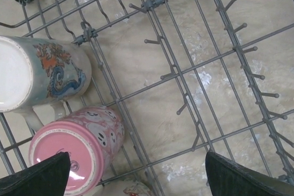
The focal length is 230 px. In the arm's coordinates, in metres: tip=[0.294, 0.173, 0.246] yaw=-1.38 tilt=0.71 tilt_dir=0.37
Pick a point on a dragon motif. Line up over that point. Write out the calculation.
Dragon motif: pixel (63, 72)
Going straight down, the gripper lands at: (159, 114)
Offset right in the picture ≈ -0.103 m
Offset up in the picture ≈ 0.061 m
Picture right, in the arm's axes = (cos(yaw), sin(yaw)) = (cos(-1.38), sin(-1.38)) = (0.190, -0.982)
Picture up, in the arm's axes = (-sin(yaw), cos(yaw)) = (0.982, 0.190)
Move = offset right × picture right + offset up × picture up = -0.103 × (0.190, -0.982) + 0.061 × (0.982, 0.190) = (0.040, 0.113) m
Goal = tip + move = (0.294, 0.173) + (0.040, 0.113) = (0.334, 0.286) m
Length of the move = √(0.040² + 0.113²) = 0.120 m
Lined up before the move (within 0.02 m)? 0.120 ≥ 0.02, so no
